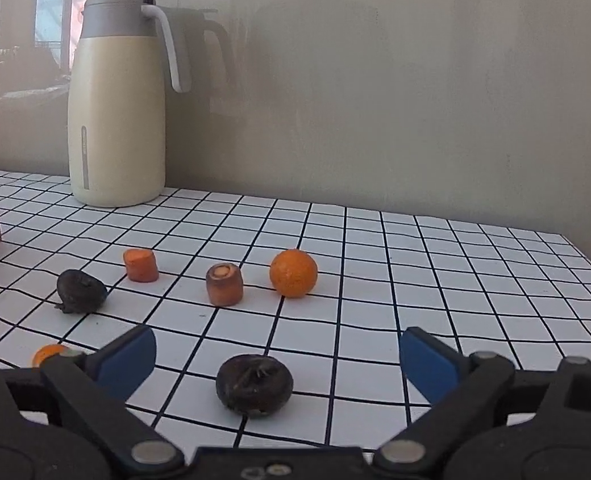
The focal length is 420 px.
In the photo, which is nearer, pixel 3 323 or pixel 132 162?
pixel 3 323

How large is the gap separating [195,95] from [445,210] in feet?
1.281

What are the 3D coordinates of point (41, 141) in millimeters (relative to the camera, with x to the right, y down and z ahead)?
(-437, -170, 627)

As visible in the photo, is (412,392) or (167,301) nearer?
(412,392)

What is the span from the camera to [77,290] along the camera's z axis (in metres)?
0.286

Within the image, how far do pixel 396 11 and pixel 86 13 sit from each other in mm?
397

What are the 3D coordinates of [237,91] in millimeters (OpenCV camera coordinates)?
(-79, -205, 560)

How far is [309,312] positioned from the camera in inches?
13.16

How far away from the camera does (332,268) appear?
1.331 ft

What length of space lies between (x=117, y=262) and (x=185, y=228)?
105 millimetres

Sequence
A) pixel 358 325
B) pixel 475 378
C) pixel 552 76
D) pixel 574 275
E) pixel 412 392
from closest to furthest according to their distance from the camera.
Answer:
pixel 475 378 < pixel 412 392 < pixel 358 325 < pixel 574 275 < pixel 552 76

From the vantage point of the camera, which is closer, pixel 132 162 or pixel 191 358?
pixel 191 358

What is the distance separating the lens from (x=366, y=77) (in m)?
0.530

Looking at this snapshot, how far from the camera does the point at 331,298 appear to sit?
354 mm

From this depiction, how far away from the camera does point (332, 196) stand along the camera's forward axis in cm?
59.5

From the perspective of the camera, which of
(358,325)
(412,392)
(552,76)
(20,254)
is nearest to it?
(412,392)

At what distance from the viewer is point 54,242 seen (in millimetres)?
400

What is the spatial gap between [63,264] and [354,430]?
29.8 cm

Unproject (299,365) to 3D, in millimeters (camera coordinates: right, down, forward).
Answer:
(3, 83, 272)

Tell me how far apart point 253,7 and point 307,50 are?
9.7 centimetres

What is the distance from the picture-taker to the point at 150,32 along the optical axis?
457mm

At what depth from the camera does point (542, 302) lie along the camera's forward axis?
365mm

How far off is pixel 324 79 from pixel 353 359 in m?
0.391
